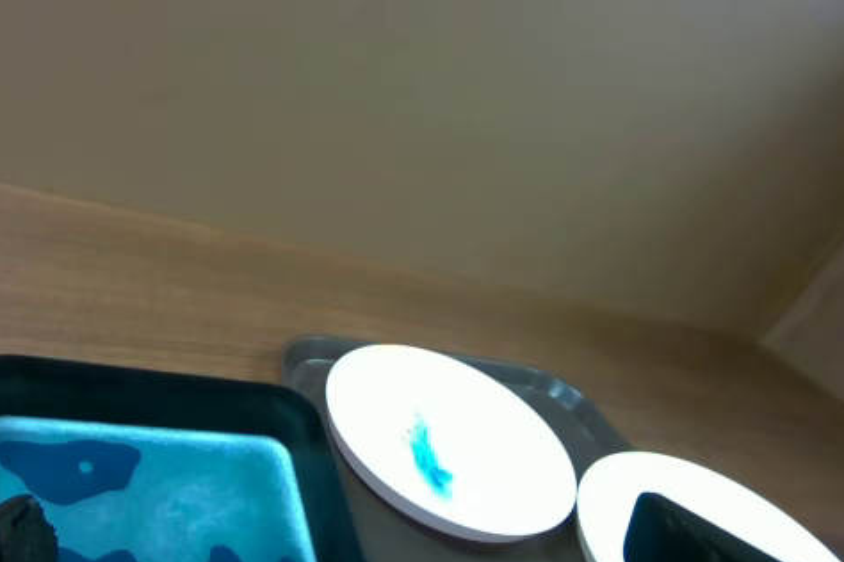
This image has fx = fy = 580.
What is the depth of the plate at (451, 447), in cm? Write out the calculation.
True size ≈ 17.7 cm
Edge pixels: (330, 376), (565, 516)
Apparent size = sqrt((565 - 330)^2 + (516 - 376)^2) = 274 px
Depth = focal length * true size / apparent size = 580 * 17.7 / 274 = 37.5 cm
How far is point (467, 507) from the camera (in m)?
0.363
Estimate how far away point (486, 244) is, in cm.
71.4
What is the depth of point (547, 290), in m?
0.781
